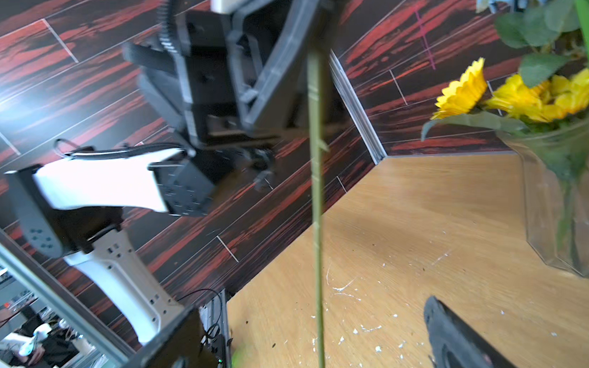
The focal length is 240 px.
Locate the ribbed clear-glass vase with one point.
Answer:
[583,226]

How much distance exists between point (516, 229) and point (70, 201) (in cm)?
64.1

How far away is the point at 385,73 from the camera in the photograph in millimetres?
697

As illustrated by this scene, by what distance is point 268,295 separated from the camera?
0.629 m

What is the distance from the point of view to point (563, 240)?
0.251m

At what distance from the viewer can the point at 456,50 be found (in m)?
0.501

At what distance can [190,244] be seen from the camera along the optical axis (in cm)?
77.8

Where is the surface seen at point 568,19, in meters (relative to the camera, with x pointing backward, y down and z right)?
(-0.205, -0.144, 0.257)

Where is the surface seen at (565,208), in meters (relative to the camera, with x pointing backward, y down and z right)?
(-0.241, 0.025, 0.295)

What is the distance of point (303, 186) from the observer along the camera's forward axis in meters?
0.878

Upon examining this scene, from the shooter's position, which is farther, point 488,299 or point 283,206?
point 283,206

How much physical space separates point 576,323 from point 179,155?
0.447 m

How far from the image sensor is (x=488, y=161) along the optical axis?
1.699 ft

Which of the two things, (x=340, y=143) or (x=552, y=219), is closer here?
(x=552, y=219)

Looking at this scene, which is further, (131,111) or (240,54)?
(131,111)

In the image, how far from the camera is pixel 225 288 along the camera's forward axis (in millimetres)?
816

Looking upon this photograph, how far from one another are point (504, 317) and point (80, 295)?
0.934 m

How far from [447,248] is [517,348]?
170 mm
